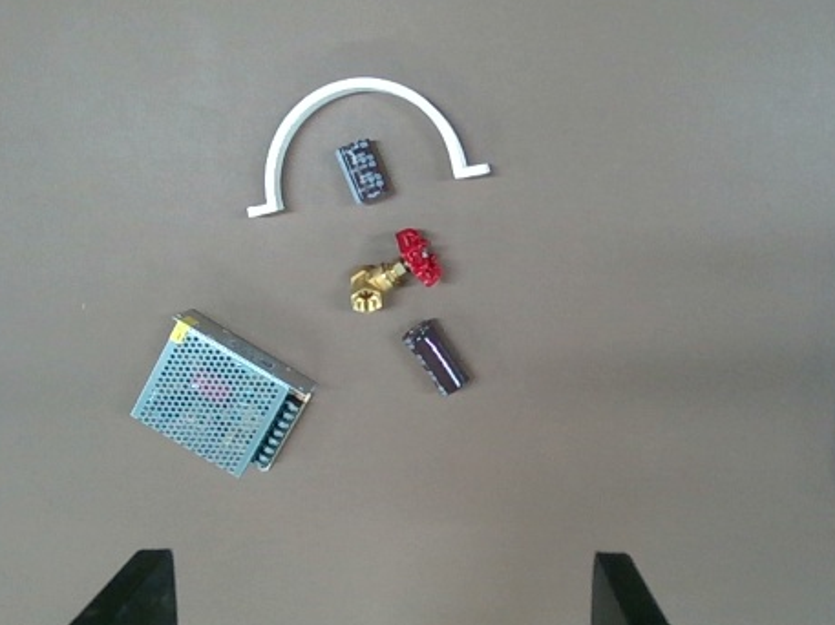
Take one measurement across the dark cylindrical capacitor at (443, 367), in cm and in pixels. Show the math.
Actual span ≈ 6.5 cm
Endpoints: (416, 326), (459, 390)
Apparent span = √((459 - 416)² + (390 - 326)²) = 77 px
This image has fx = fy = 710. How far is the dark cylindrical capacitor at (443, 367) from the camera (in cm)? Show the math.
Distance from the camera = focal length · actual span / apparent span = 710 · 6.5 / 77 = 59.9 cm
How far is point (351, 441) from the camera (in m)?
0.639
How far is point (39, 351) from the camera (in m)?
0.647
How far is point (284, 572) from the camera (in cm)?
67.1
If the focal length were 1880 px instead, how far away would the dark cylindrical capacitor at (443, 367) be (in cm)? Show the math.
Distance from the camera = focal length · actual span / apparent span = 1880 · 6.5 / 77 = 158.7 cm
